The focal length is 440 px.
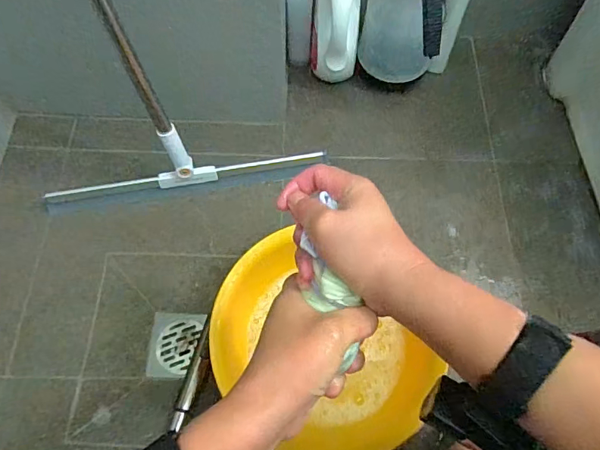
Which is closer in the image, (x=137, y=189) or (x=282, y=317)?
(x=282, y=317)

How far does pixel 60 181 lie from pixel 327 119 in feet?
1.643

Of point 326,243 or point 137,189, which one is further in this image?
point 137,189

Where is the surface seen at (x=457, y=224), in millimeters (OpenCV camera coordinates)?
(277, -1, 764)

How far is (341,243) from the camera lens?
0.964ft

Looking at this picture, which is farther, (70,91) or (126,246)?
(70,91)

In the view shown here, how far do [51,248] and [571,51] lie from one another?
1005mm

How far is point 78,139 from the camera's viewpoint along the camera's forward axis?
82.9 cm

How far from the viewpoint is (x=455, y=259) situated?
756 mm

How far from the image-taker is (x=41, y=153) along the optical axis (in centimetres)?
81.6

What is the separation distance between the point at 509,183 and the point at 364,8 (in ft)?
1.375

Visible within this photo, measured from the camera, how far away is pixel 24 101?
829 mm

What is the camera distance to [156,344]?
0.693 meters

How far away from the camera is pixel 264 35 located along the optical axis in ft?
2.677

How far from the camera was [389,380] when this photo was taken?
24.97 inches

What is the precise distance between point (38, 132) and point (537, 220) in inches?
36.74

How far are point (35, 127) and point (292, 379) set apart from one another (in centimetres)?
79.2

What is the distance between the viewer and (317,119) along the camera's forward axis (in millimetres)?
860

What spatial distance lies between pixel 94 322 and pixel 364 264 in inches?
22.37

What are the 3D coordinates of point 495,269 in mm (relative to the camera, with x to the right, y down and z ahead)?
(334, 75, 739)

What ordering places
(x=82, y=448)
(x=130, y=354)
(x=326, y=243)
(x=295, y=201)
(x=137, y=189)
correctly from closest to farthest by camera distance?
(x=326, y=243) → (x=295, y=201) → (x=82, y=448) → (x=130, y=354) → (x=137, y=189)

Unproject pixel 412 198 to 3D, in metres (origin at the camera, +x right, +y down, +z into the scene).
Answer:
(0.202, -0.048, 0.776)

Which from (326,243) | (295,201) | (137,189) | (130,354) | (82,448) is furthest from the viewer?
(137,189)
